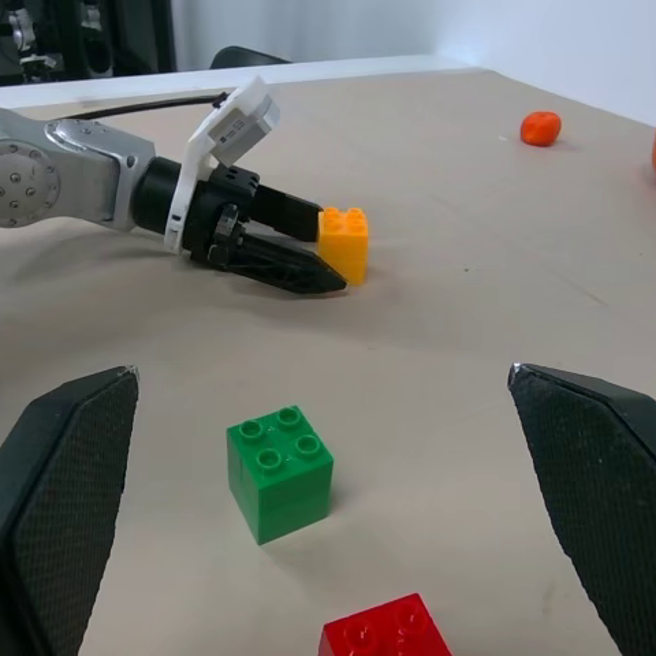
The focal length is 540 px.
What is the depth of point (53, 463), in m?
0.065
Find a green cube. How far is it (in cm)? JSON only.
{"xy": [282, 463], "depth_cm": 19.1}
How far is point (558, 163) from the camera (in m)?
0.550
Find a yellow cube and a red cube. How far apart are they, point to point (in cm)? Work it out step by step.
Yellow cube: at (342, 242), depth ~ 33.3 cm
Red cube: at (399, 627), depth ~ 14.9 cm
Offset across the image ~ 13.5 cm
Depth offset = 33.3 - 14.9 = 18.4 cm
Straight-line distance = sqrt(offset across the image**2 + depth offset**2) = sqrt(13.5**2 + 18.4**2) = 22.8 cm
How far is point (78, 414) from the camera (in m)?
0.074
